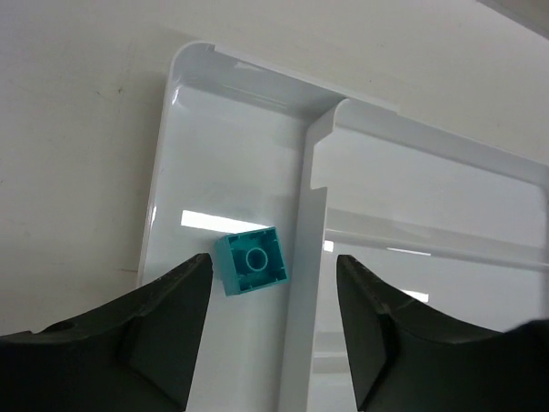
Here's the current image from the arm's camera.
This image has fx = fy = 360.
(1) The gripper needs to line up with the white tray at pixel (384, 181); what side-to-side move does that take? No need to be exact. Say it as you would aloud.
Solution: Right seven centimetres.
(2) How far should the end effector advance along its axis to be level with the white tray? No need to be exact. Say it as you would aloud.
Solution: Eleven centimetres.
